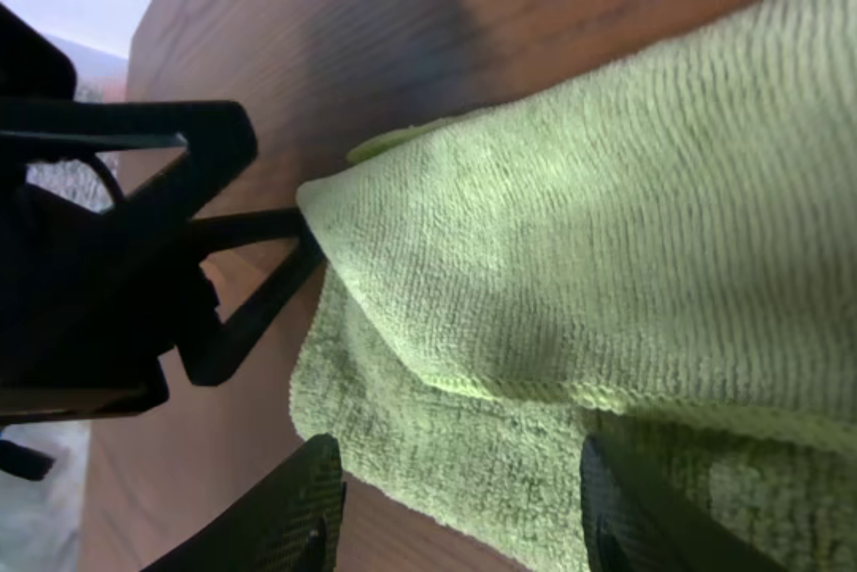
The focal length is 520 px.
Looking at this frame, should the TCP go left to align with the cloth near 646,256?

no

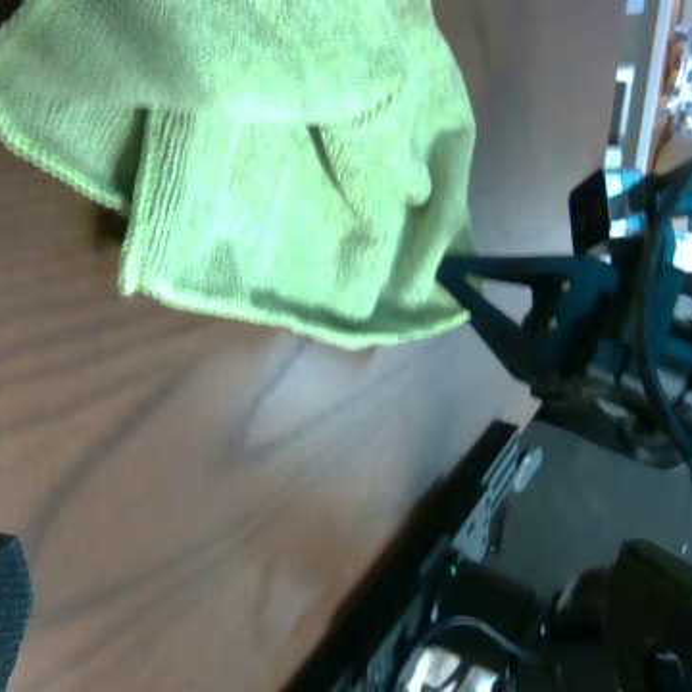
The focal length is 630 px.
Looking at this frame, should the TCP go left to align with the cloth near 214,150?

yes

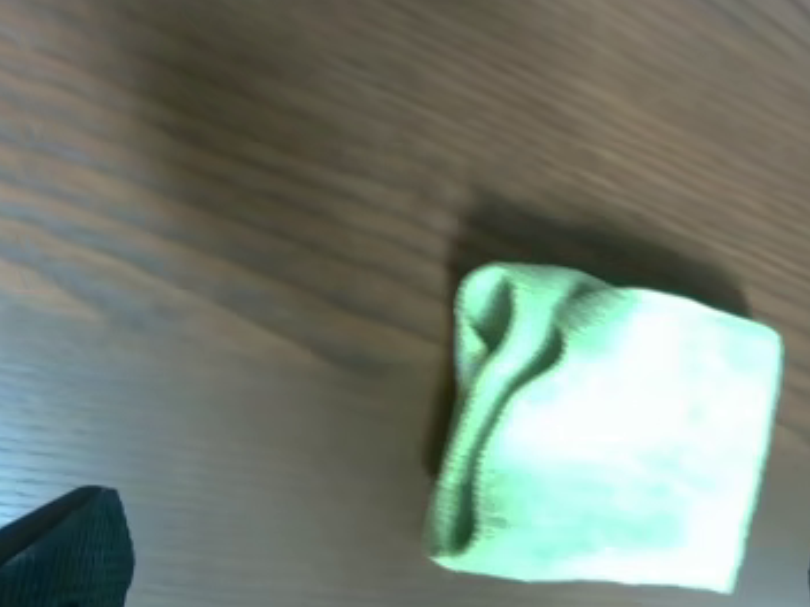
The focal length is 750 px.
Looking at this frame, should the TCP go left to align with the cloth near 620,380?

no

